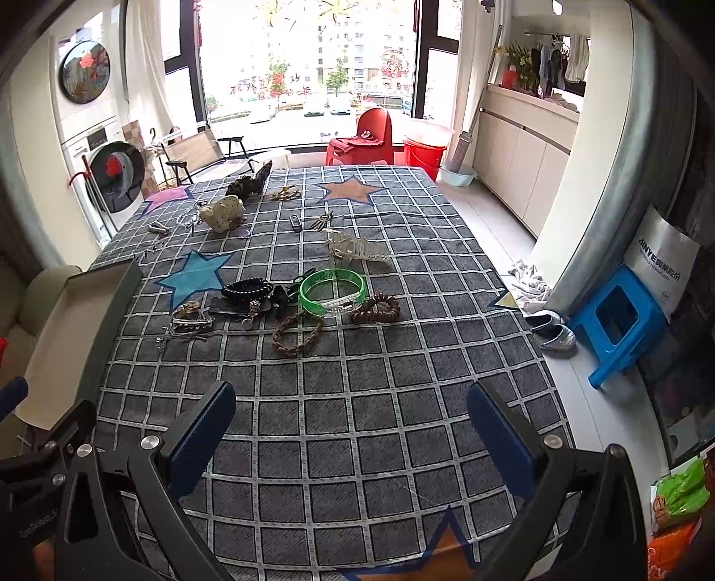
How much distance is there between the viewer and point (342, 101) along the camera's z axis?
5.581ft

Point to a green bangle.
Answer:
(333, 291)

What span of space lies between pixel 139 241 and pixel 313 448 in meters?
0.516

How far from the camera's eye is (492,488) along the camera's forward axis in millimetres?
176

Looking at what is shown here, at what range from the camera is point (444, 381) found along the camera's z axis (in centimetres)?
25.0

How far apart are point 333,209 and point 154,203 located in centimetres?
49.4

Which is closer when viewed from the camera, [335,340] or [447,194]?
[335,340]

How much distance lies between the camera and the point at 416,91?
5.255ft

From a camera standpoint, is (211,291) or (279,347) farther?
(211,291)

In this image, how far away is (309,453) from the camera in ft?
0.671

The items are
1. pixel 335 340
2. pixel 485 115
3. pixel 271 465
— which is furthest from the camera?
pixel 485 115

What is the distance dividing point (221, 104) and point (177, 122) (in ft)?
1.248

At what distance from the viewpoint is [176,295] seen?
324mm

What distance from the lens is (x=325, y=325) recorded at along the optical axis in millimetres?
295

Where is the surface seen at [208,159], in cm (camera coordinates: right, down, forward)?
(-94.7, -98.0, 148.4)

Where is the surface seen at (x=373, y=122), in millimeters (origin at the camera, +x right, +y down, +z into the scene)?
(161, -1230, 1551)

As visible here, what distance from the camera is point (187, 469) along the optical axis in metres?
0.064

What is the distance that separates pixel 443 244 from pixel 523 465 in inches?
15.08
